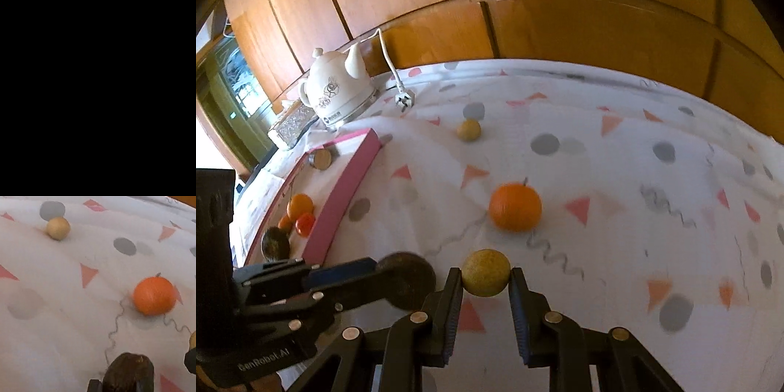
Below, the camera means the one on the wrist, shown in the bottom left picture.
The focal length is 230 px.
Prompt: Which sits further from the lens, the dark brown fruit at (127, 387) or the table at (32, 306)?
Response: the table

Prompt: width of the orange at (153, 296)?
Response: 4.1 cm

